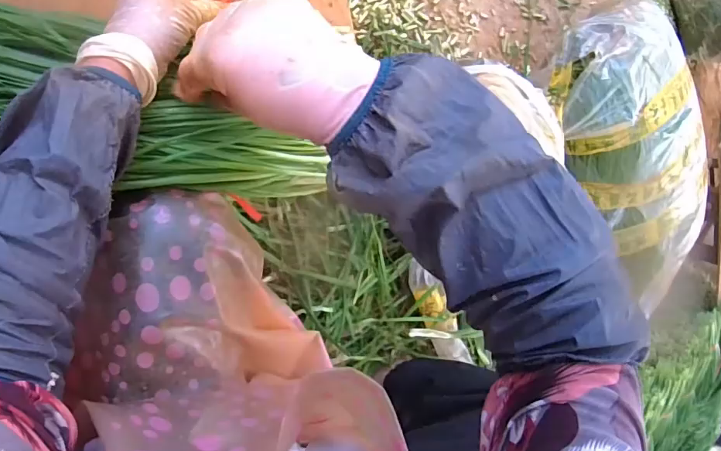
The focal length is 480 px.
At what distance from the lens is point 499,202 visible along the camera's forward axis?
0.754 feet

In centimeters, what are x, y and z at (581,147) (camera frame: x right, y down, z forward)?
(42.9, -13.6, 82.6)

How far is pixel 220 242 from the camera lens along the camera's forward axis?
1.061 feet

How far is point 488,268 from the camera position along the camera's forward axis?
23.5cm

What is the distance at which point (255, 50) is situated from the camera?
23.2 centimetres

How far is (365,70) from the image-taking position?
23.6cm

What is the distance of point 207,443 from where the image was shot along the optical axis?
246mm

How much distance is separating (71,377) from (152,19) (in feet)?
0.943

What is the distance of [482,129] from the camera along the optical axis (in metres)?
0.222

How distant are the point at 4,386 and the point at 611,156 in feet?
3.079

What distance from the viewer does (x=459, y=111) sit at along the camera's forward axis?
0.229m

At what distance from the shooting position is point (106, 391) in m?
0.298

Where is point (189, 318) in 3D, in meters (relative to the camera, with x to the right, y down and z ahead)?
(-0.115, 0.065, 0.308)

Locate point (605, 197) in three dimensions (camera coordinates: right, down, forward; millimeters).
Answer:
(494, -46, 850)

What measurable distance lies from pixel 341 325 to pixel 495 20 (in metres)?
0.642

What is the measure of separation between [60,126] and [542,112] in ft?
2.260

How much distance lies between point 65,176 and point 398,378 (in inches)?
22.64
